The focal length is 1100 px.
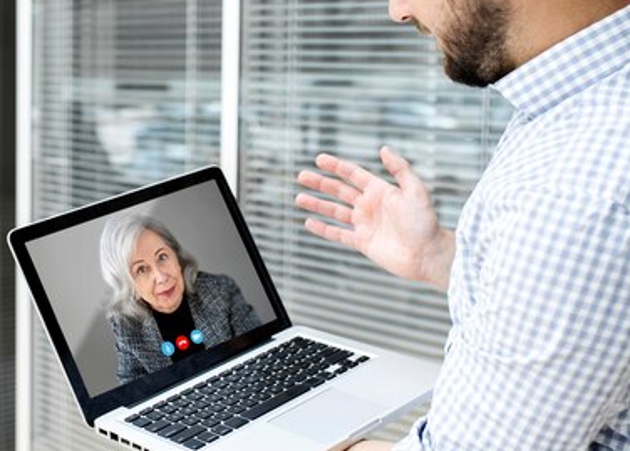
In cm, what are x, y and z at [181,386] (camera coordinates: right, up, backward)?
(-17, -20, -137)

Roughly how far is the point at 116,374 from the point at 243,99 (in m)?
0.99

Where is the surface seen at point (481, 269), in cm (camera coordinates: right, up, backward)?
(15, -4, -99)

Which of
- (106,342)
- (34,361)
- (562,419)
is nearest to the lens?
(562,419)

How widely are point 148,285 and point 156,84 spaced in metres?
1.07

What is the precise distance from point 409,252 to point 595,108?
48 cm

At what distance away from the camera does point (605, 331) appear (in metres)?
0.90

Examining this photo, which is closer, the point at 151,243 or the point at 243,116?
the point at 151,243

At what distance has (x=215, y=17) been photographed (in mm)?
2282

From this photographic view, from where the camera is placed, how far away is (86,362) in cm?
133

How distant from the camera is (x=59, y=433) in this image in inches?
112

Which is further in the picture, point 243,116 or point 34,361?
point 34,361

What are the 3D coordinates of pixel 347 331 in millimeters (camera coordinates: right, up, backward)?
(60, -196, -2075)

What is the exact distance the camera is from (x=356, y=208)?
145 cm

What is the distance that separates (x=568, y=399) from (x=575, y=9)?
351mm

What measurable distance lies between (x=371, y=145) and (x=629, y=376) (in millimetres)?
1124

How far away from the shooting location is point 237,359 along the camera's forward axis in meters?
1.47

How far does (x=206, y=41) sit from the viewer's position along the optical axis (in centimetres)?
231

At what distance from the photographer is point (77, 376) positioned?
4.29 ft

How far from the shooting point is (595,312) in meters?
0.89

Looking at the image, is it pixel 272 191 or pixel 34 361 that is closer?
pixel 272 191

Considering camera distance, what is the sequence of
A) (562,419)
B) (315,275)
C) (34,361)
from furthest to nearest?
1. (34,361)
2. (315,275)
3. (562,419)

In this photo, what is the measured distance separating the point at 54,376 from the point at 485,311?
2098 millimetres
